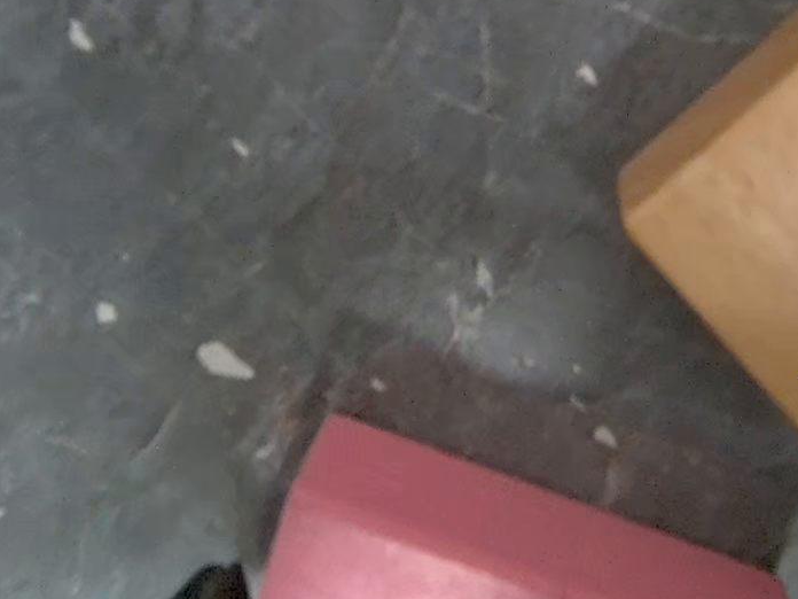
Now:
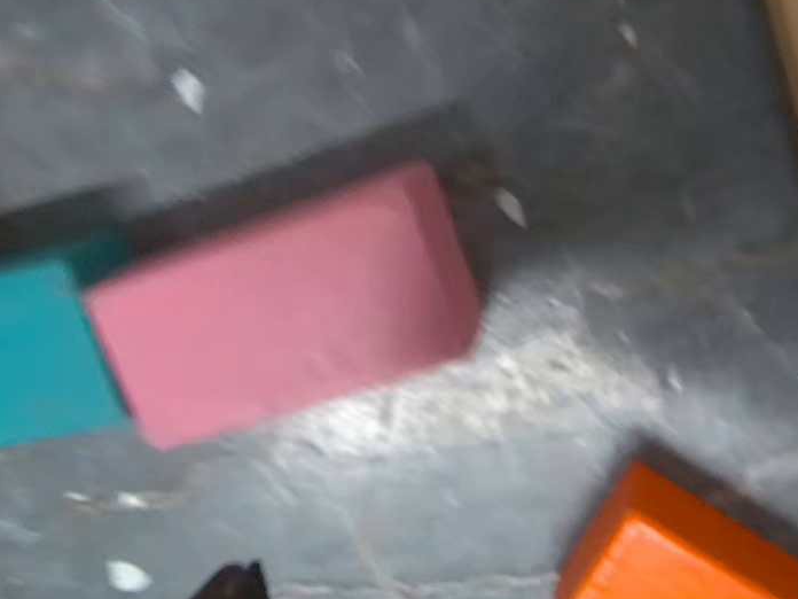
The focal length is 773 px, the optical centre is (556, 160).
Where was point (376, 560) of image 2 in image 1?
out of view
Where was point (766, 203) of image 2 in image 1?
out of view
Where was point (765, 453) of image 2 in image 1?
out of view
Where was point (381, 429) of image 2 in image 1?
out of view
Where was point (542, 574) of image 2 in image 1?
out of view
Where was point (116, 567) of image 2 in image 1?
out of view
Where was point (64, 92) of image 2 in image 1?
out of view
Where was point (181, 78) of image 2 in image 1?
out of view
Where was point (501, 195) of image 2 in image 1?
out of view
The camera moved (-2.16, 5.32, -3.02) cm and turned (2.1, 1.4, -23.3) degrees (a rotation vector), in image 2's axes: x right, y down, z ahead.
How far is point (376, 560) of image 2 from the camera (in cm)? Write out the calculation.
In image 1: out of view, so can't triangulate
Estimated depth ≈ 15.2 cm
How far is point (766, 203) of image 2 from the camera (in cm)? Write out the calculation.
In image 1: out of view, so can't triangulate
Estimated depth ≈ 12.7 cm
